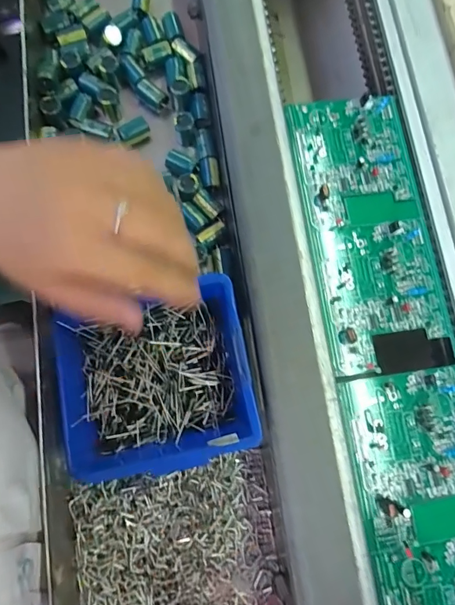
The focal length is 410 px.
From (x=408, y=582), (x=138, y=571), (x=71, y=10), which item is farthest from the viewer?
(x=71, y=10)

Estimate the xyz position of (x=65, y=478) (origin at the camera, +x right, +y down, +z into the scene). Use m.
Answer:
(-0.123, 0.133, 0.317)

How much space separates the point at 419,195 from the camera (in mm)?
325

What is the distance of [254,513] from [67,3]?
1.640 feet

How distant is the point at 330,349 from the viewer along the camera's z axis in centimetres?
29.5

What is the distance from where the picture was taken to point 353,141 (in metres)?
0.329

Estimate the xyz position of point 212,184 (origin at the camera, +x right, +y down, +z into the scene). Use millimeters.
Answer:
(-13, -104, 357)

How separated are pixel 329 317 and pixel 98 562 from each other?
0.804 ft

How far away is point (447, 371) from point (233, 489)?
0.600ft

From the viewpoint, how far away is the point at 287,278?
30.0 cm

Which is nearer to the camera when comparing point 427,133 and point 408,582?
point 408,582

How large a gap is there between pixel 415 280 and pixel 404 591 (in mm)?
211

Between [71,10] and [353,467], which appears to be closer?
[353,467]

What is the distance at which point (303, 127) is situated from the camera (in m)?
0.331

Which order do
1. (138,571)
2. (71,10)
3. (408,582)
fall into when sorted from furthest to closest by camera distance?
(71,10)
(138,571)
(408,582)

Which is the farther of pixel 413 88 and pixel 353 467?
pixel 413 88

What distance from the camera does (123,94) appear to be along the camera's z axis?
390 millimetres

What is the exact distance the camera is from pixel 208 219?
351 millimetres

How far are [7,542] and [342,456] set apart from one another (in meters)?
0.208

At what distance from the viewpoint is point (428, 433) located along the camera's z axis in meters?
0.291

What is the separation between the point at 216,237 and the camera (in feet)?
1.132

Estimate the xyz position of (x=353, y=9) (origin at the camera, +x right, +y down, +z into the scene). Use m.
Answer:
(0.126, -0.293, 0.398)

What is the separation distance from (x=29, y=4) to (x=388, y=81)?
1.173ft
